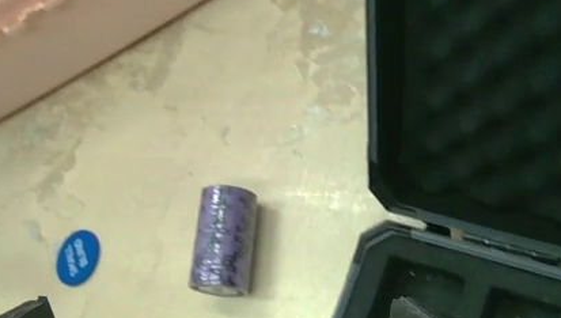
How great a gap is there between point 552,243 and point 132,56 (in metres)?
0.418

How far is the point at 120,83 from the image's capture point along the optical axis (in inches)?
21.94

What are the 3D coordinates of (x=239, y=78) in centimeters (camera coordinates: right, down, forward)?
(-3.5, -6.6, 48.4)

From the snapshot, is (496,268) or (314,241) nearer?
(496,268)

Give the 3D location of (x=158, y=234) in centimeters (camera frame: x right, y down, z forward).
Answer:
(-9.8, 6.0, 46.2)

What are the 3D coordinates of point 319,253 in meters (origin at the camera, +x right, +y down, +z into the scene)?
(0.025, 0.062, 0.389)

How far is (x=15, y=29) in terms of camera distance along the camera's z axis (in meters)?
0.492

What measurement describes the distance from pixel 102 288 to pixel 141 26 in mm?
241

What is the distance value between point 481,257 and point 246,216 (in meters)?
0.161

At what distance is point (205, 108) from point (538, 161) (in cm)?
28.0

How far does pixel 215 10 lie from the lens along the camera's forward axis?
53.1 cm

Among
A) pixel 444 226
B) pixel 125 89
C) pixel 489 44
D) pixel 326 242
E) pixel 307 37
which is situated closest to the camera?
pixel 489 44

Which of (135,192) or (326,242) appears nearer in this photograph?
(326,242)

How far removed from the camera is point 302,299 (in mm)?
383

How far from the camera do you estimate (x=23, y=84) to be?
57.7cm

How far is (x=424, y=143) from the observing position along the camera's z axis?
31.0 centimetres

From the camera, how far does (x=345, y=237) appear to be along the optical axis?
0.385 meters

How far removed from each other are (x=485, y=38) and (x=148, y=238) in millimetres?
300

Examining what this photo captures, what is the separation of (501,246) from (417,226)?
0.200 feet

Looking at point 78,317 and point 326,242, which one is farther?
point 78,317

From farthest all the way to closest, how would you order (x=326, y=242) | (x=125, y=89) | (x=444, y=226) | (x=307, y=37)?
(x=125, y=89) → (x=307, y=37) → (x=326, y=242) → (x=444, y=226)

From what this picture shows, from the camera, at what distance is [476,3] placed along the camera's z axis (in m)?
0.270

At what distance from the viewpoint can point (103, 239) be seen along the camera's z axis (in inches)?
19.23
